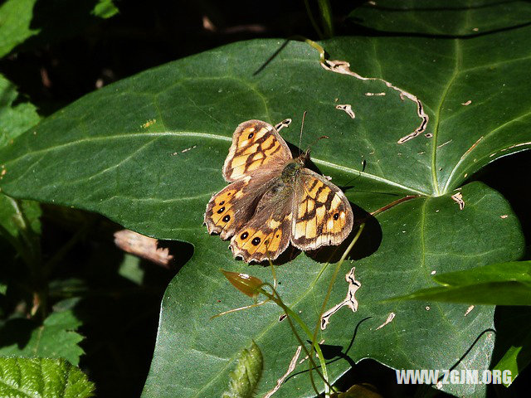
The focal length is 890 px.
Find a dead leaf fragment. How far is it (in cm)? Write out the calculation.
Pixel: (143, 247)
Endpoints: (114, 234), (172, 259)
Apparent size = sqrt((172 - 114)**2 + (259 - 234)**2) = 63 px
Actual size ~ 1.9 cm
Distance = focal length * actual size / apparent size = 890 * 1.9 / 63 = 26.8 cm
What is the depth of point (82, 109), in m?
0.23
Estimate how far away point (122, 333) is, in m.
0.28
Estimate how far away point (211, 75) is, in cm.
23.2
